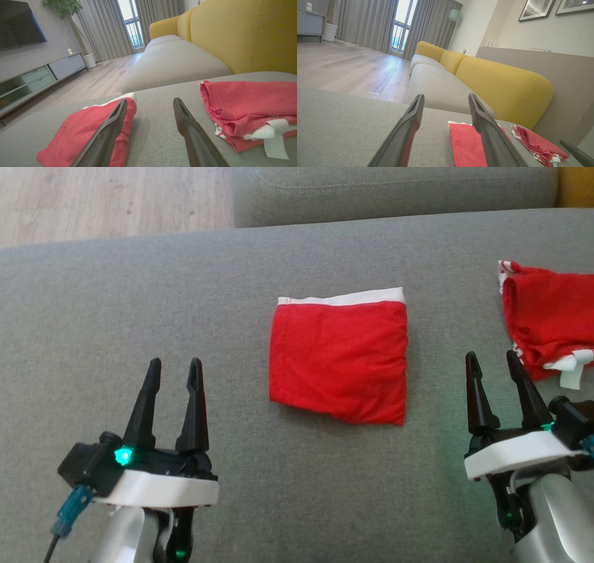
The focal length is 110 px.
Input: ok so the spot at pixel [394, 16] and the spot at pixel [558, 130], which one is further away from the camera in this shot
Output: The more distant is the spot at pixel [394, 16].
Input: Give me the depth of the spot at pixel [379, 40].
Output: The camera is 3.13m from the spot at pixel [379, 40].
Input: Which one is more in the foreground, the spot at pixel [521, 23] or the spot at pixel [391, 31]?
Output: The spot at pixel [521, 23] is in front.
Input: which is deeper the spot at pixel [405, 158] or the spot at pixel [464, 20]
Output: That would be the spot at pixel [464, 20].
